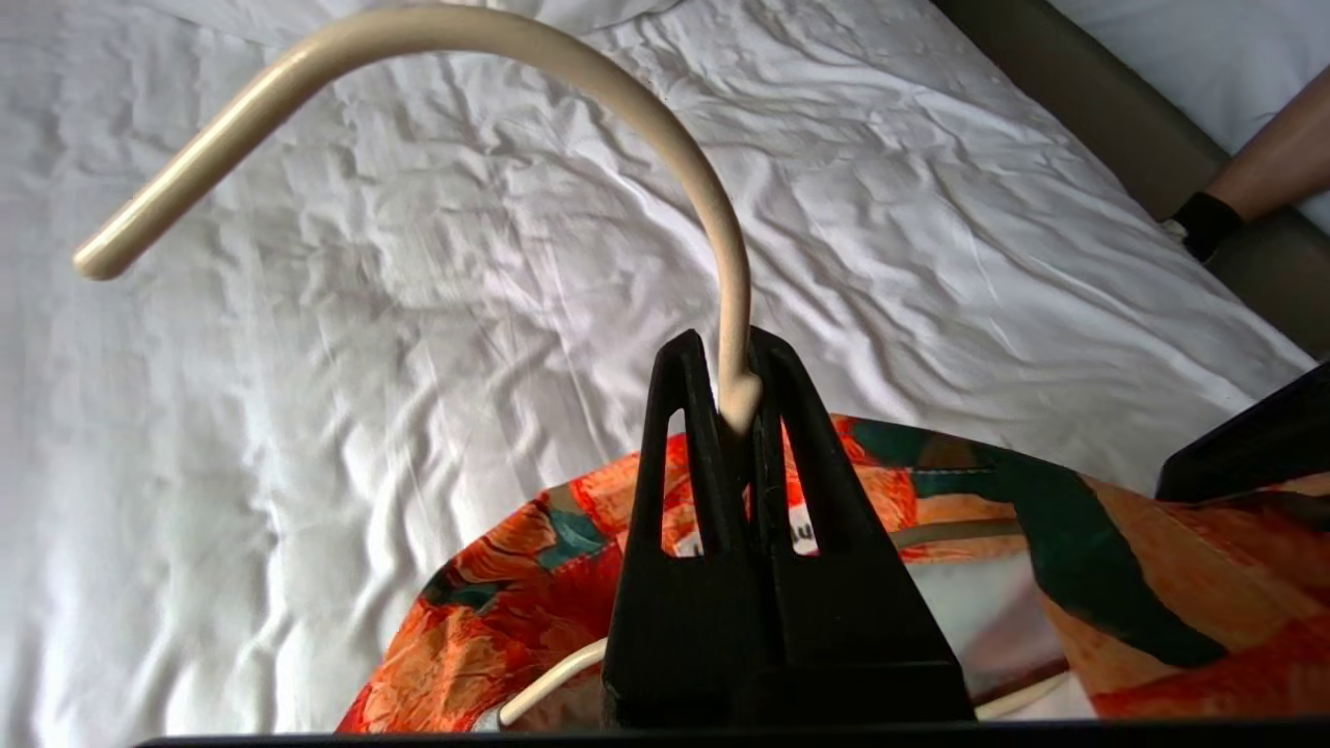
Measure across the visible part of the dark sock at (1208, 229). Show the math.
True size ≈ 7.8 cm
Edges: (1183, 204), (1222, 243)
Size in pixels = √((1222 - 1183)² + (243 - 204)²) = 55 px
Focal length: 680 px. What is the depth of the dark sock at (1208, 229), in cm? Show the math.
Distance from the camera = focal length · true size / size in pixels = 680 · 7.8 / 55 = 96.4 cm
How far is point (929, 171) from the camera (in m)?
0.654
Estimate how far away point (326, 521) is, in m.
0.468
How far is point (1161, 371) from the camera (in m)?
0.536
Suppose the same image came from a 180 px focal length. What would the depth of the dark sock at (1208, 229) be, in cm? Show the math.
Distance from the camera = focal length · true size / size in pixels = 180 · 7.8 / 55 = 25.5 cm
